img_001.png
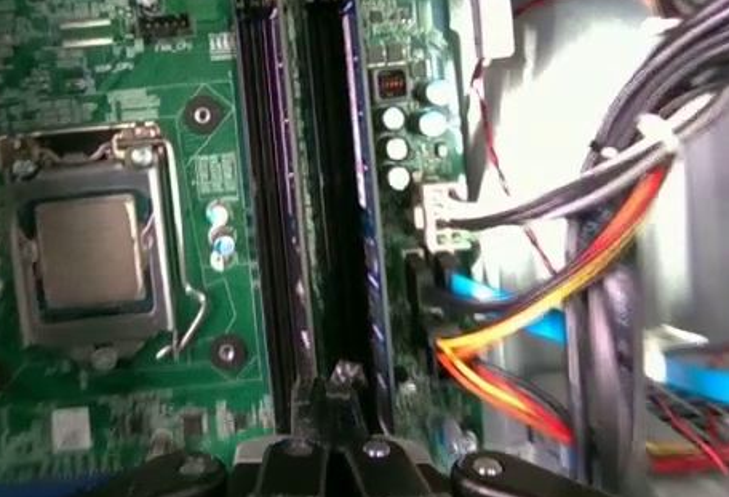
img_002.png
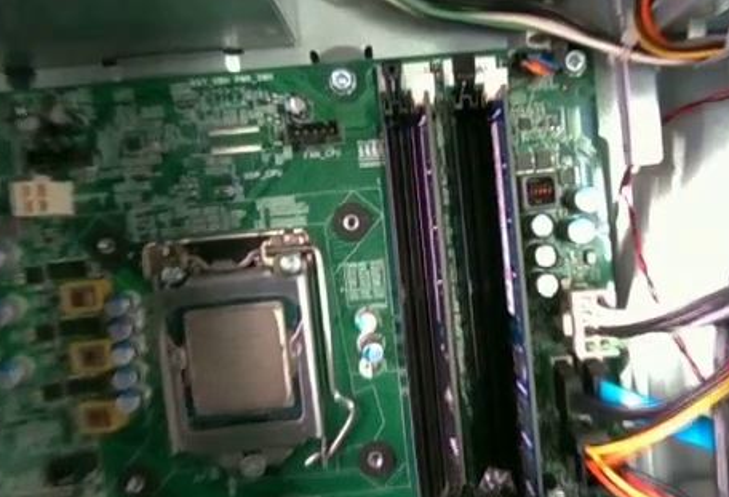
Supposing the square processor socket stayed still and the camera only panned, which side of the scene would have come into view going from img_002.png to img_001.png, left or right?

right

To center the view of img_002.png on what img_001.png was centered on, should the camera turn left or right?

right

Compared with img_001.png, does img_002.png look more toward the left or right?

left

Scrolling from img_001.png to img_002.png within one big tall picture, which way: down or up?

up

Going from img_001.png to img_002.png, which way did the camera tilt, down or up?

up

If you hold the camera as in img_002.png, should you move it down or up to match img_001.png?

down

